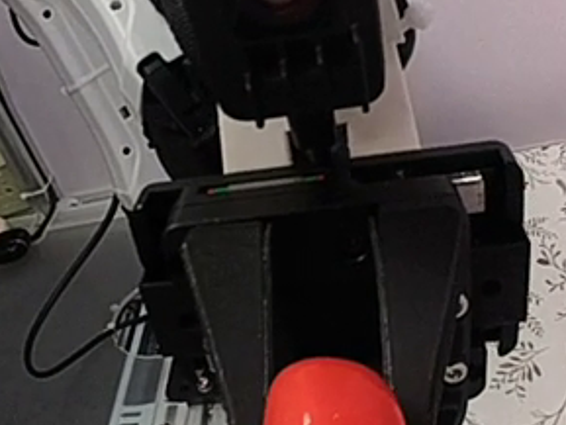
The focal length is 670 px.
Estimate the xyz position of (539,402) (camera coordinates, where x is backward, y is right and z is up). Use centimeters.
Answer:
(-43.2, 17.9, -13.3)

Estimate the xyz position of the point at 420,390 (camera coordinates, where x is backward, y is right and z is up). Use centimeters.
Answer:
(-11.7, 2.5, -3.2)

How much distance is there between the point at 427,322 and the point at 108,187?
69.4 centimetres

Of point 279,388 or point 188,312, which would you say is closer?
point 279,388

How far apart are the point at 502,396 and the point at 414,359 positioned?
0.364 m

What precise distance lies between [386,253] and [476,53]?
0.567 meters

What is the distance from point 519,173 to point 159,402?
42.3 centimetres

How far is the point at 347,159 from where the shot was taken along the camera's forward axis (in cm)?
16.4

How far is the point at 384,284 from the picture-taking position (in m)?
0.132

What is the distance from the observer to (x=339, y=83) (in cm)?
12.7

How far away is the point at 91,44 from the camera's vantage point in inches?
15.96

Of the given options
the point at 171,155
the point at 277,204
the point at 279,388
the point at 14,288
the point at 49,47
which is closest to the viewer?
the point at 279,388

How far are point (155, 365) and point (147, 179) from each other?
0.182 m

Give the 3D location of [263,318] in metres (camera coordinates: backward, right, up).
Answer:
(-0.131, -0.004, -0.021)

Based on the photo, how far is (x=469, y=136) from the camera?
2.340 feet

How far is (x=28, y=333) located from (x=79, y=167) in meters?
0.222

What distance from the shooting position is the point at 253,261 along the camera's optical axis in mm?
140

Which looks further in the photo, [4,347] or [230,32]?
[4,347]

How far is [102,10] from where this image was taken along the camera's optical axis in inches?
11.99

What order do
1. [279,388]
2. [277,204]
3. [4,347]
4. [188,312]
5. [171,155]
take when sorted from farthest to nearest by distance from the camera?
[4,347] > [171,155] > [188,312] > [277,204] > [279,388]

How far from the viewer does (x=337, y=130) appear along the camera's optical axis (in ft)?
0.532

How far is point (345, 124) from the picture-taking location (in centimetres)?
16.5

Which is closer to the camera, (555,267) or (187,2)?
(187,2)
